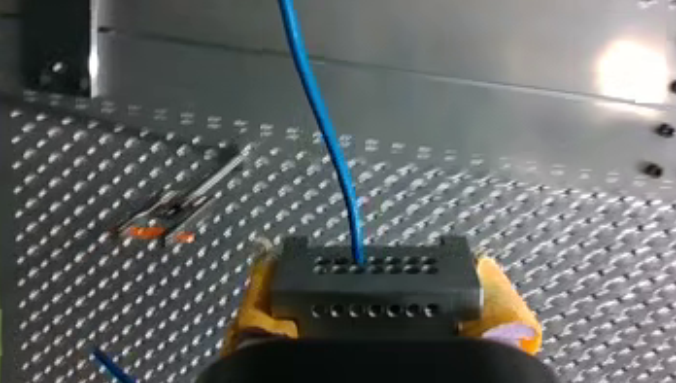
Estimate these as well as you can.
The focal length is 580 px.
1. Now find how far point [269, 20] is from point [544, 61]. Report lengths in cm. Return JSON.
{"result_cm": 19.6}
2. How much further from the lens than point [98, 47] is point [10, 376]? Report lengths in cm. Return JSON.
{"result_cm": 9.3}
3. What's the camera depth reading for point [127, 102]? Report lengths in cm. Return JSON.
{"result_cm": 44.6}
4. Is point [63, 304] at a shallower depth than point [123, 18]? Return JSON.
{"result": false}
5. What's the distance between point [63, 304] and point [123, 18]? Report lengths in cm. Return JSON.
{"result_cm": 24.3}
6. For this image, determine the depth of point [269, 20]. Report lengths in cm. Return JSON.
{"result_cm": 41.8}
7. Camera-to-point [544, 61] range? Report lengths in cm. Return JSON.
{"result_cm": 40.5}
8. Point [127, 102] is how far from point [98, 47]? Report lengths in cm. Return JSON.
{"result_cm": 4.3}
